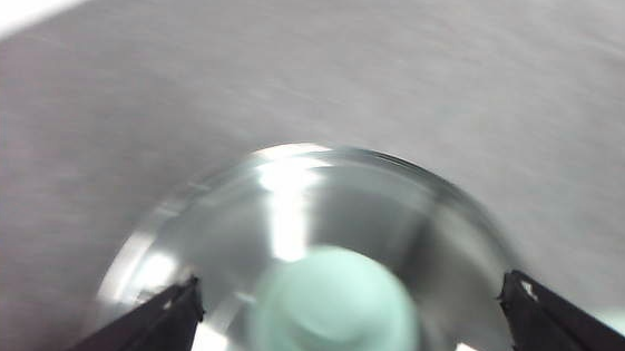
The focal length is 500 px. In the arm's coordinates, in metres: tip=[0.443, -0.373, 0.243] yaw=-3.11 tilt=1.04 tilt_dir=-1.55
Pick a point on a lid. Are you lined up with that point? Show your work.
Lid: at (324, 279)
Spot straight below the gripper: (356, 328)
Offset right in the picture ≈ -0.009 m
Offset up in the picture ≈ 0.012 m
Picture right, in the arm's axes = (cos(yaw), sin(yaw)) = (cos(-3.11), sin(-3.11)) = (-1.000, -0.032)
Picture up, in the arm's axes = (-sin(yaw), cos(yaw)) = (0.032, -1.000)
Move = offset right × picture right + offset up × picture up = -0.009 × (-1.000, -0.032) + 0.012 × (0.032, -1.000) = (0.009, -0.012) m
Goal = tip + move = (0.443, -0.373) + (0.009, -0.012) = (0.452, -0.385) m
Length of the move = √(0.009² + (-0.012)²) = 0.015 m
Lined up (within 0.02 m)? 0.015 < 0.02, so yes
